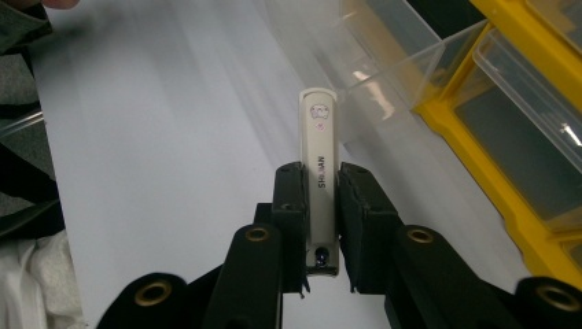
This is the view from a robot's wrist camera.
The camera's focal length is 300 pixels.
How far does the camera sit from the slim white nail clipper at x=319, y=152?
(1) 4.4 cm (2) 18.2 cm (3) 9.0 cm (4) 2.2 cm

3

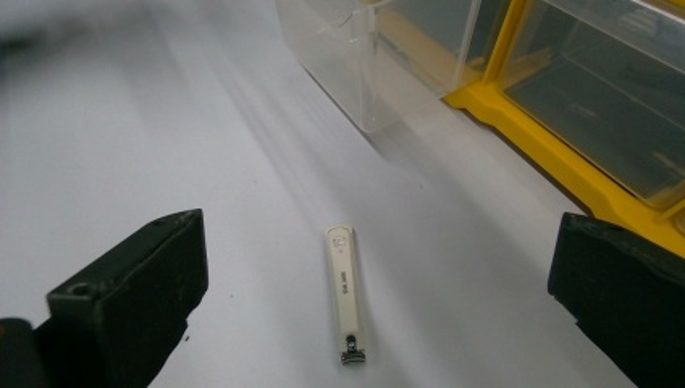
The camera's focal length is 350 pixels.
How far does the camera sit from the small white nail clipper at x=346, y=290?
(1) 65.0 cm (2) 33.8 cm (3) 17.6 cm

3

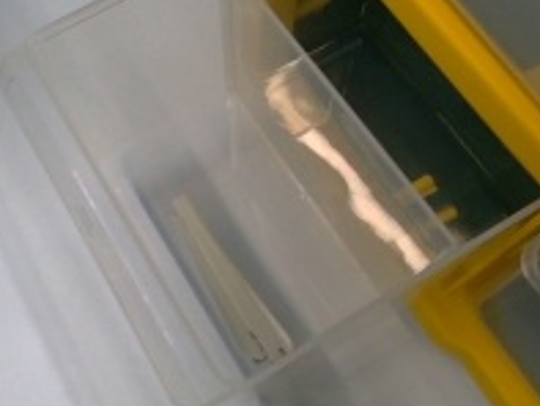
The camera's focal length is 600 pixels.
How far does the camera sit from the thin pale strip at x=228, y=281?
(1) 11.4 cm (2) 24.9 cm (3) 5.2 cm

2

